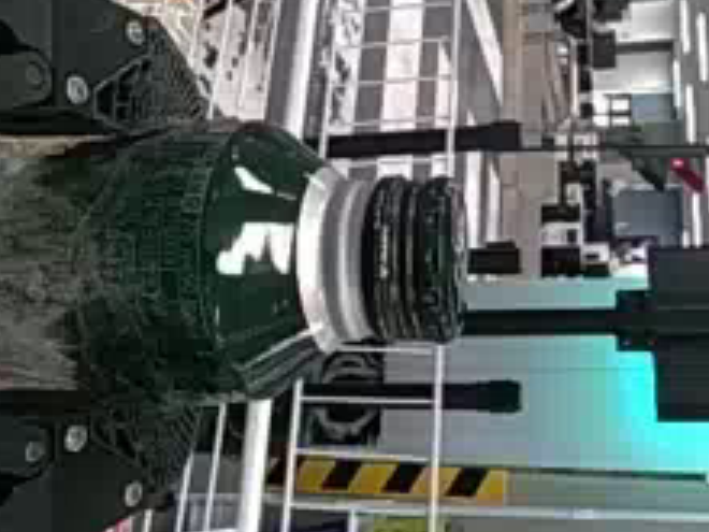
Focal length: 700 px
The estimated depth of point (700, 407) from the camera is 1213 mm.
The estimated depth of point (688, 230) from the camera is 7282 mm.
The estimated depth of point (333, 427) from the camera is 2157 mm.
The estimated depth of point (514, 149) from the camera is 1630 mm.
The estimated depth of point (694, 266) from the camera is 1248 mm.
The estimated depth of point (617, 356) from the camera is 1930 mm.
